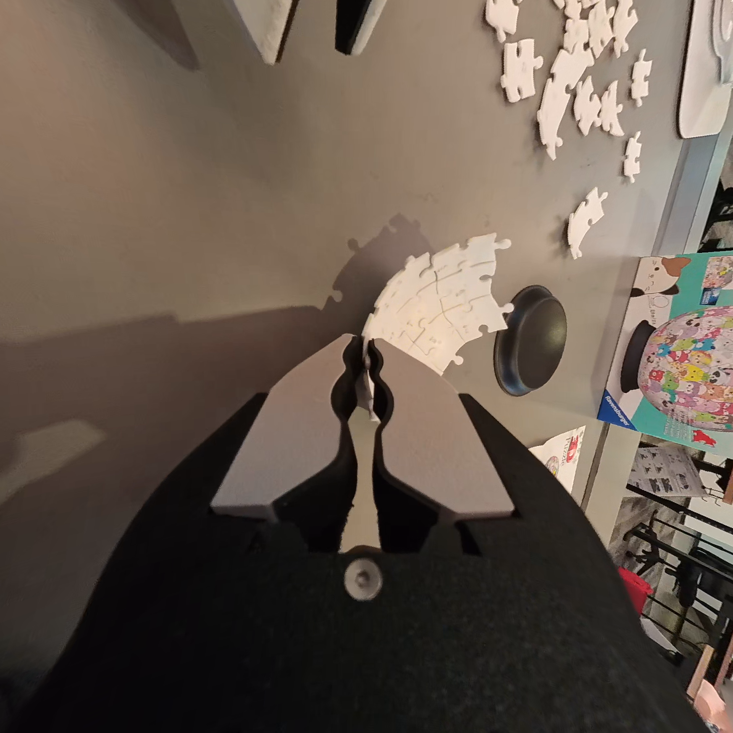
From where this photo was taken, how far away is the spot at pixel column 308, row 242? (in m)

Roughly 0.138m from the viewpoint.

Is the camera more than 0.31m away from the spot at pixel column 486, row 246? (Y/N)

N

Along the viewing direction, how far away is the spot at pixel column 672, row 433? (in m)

I'd estimate 0.318m.

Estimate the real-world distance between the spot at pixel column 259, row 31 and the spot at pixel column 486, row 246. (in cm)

Somewhere around 11.0cm.

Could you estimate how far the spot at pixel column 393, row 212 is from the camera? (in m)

Around 0.159m.

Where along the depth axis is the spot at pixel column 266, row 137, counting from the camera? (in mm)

Approximately 121mm.

